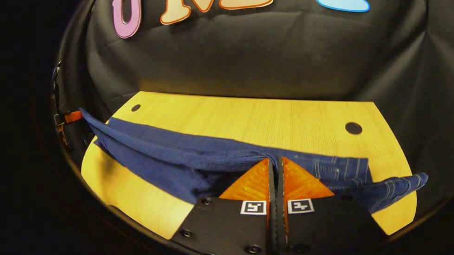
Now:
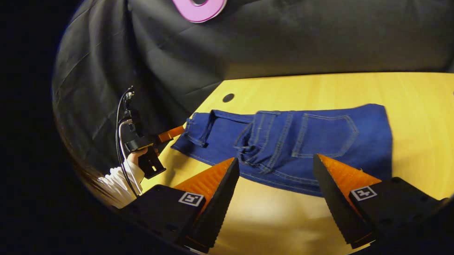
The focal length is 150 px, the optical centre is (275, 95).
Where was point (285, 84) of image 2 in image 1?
[175, 104]
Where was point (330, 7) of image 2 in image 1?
[213, 33]
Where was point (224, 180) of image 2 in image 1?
on the gripper
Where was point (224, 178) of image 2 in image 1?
on the gripper
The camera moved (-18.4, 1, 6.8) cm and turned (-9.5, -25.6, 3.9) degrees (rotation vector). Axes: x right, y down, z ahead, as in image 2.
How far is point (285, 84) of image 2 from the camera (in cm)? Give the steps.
Same point in image 1: (175, 104)
Lens distortion: too large to triangulate
Depth ≈ 57.4 cm
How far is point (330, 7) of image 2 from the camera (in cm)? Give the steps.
Same point in image 1: (213, 33)
Lens distortion: too large to triangulate
Depth ≈ 33.4 cm
